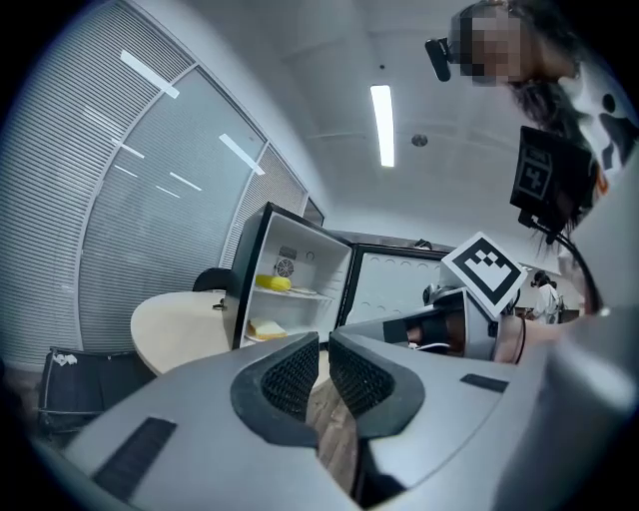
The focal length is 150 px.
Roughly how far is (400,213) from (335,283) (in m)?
2.701

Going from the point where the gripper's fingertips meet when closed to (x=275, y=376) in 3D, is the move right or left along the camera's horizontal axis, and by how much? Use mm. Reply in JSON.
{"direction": "left", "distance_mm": 31}

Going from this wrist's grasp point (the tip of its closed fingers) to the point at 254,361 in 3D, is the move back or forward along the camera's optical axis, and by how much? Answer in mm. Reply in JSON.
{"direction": "back", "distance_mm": 47}

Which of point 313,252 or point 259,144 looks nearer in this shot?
point 313,252

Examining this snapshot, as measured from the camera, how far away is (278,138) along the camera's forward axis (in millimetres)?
1569

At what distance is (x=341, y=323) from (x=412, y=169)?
3242 mm

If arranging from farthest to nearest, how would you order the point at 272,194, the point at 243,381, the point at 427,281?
the point at 272,194
the point at 427,281
the point at 243,381

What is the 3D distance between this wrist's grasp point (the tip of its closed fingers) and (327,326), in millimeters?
570

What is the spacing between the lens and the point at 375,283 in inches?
21.36

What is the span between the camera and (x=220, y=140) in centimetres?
96.9

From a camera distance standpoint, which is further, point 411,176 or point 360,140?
point 411,176

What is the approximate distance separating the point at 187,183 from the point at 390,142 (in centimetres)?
217.3

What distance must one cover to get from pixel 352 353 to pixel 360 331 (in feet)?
0.107

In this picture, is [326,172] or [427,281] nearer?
[427,281]

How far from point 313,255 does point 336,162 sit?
9.281 ft

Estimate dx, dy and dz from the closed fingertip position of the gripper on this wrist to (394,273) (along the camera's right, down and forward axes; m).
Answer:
(0.261, 0.011, 0.406)

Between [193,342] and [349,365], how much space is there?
1.755ft

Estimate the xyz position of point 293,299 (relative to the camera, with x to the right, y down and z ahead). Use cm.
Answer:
(-13.3, 20.7, 69.5)

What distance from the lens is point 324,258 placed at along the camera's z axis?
0.733 metres

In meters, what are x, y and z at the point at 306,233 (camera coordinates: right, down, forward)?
(-0.054, -0.084, 0.534)

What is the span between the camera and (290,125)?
1683 millimetres

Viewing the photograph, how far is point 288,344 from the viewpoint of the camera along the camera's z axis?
84 millimetres

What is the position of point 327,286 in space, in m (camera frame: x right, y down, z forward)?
(0.032, 0.139, 0.676)

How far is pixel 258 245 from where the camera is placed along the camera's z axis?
395 millimetres

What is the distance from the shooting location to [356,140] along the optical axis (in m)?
2.178

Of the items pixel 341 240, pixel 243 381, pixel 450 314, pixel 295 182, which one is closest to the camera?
pixel 243 381

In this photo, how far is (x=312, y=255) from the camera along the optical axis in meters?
0.756
